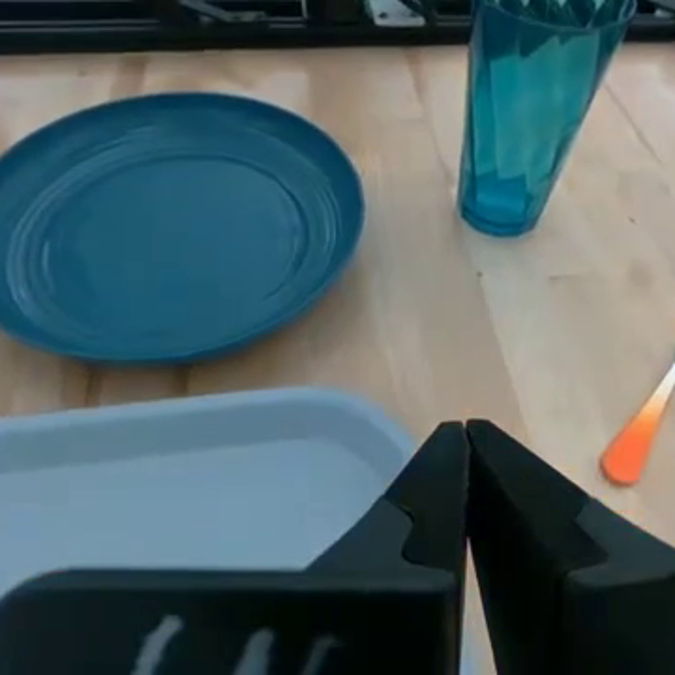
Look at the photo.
### What lateral correction lines the TCP up with the tray at pixel 83,471?
170 millimeters to the left

### In the camera's picture, would you move the gripper up or down to point at the tray at pixel 83,471?
Down

### Robot self-check: advance 300 millimeters in gripper direction; still short of the tray at pixel 83,471? Write 1 for yes and 0 for no.
0

